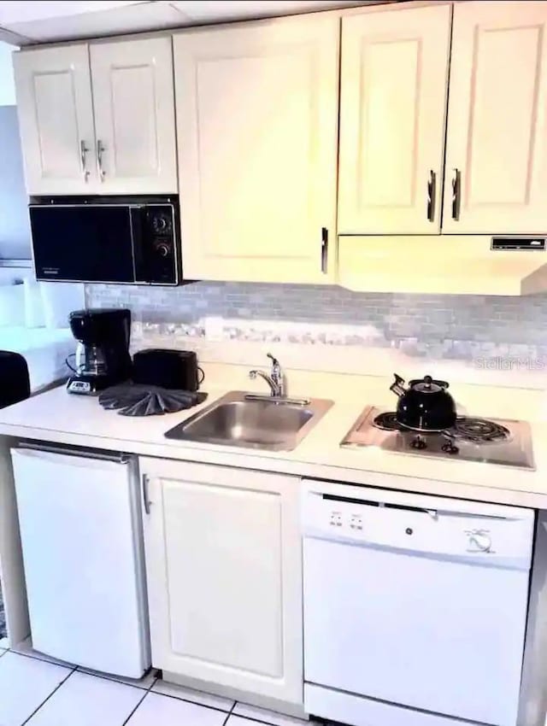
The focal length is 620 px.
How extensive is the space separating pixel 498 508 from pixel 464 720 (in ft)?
2.15

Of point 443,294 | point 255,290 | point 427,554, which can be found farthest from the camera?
point 255,290

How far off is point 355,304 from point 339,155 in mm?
565

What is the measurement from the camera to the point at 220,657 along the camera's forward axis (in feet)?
6.50

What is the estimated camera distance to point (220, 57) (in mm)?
1886

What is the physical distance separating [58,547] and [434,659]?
4.06 feet

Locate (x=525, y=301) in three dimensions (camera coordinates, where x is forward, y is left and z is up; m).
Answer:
(2.01, -0.81, 0.20)

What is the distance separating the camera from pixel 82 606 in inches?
82.9

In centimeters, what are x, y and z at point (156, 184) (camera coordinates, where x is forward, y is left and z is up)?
(206, 39, 59)

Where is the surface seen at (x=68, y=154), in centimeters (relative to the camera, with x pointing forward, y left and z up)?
(215, 70, 72)

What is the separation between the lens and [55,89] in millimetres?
2100

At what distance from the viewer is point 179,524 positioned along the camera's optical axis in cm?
193

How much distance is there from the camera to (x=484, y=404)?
2.10m

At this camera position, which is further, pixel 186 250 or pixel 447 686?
pixel 186 250

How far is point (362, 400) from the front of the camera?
7.36ft

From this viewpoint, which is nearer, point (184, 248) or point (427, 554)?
point (427, 554)

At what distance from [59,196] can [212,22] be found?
80 centimetres

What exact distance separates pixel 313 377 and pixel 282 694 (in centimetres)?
105

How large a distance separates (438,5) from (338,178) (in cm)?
51

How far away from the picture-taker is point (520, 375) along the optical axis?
2066mm

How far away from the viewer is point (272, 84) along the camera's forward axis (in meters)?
1.85

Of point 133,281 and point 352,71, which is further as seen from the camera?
point 133,281

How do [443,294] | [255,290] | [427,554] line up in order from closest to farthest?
[427,554] → [443,294] → [255,290]
